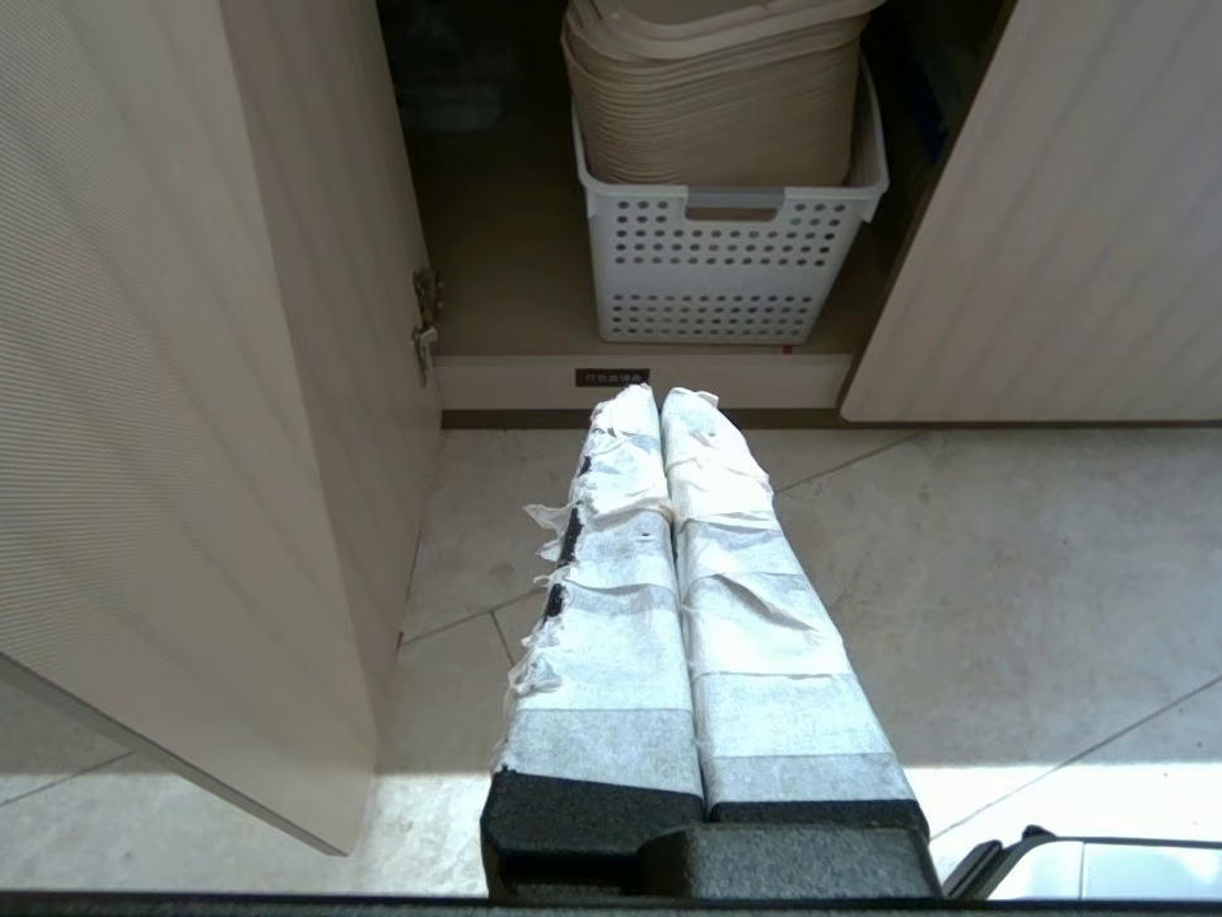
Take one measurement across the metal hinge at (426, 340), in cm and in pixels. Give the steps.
Actual size ≈ 10.9 cm
Edges: (426, 385), (428, 266)
Apparent size = √((428 − 426)² + (385 − 266)²) = 119 px
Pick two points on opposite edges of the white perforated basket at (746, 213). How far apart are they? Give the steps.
Actual size ≈ 24.8 cm
Edges: (589, 235), (879, 196)
Apparent size = √((879 − 589)² + (235 − 196)²) = 293 px
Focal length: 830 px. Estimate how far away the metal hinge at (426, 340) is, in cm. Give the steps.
Distance from the camera = focal length × actual size / apparent size = 830 × 10.9 / 119 = 76.0 cm
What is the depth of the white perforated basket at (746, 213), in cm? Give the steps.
Distance from the camera = focal length × actual size / apparent size = 830 × 24.8 / 293 = 70.3 cm
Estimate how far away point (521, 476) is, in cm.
85.9
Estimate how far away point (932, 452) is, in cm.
88.2
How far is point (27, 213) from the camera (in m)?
0.229
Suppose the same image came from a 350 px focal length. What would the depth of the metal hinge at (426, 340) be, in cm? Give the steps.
Distance from the camera = focal length × actual size / apparent size = 350 × 10.9 / 119 = 32.1 cm
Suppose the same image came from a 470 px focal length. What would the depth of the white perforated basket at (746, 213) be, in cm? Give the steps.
Distance from the camera = focal length × actual size / apparent size = 470 × 24.8 / 293 = 39.8 cm
